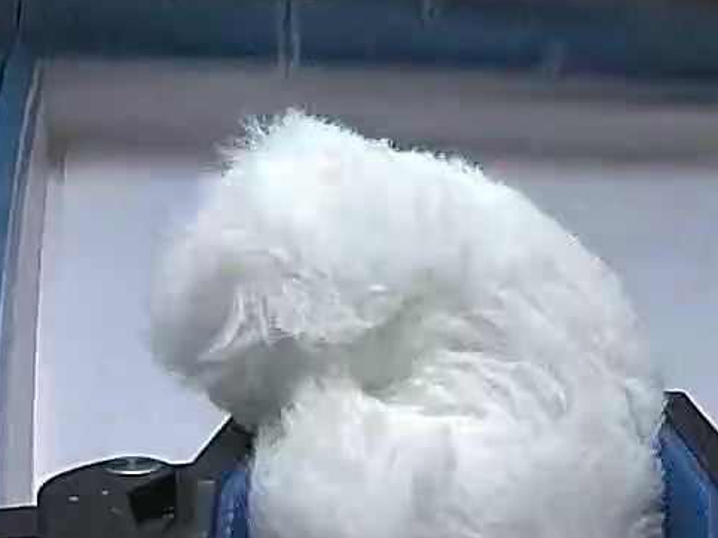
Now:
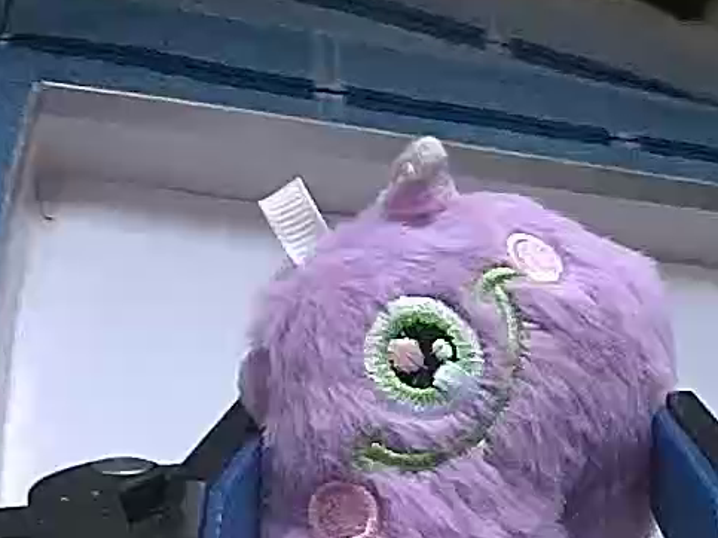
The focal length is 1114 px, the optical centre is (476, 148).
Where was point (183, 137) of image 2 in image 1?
[162, 97]
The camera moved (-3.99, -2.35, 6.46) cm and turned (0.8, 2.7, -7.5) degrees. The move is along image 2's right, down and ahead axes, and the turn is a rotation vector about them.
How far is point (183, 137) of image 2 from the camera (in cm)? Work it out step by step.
In image 1: (162, 97)
Lens distortion: too large to triangulate
Depth by eye ≈ 28.5 cm
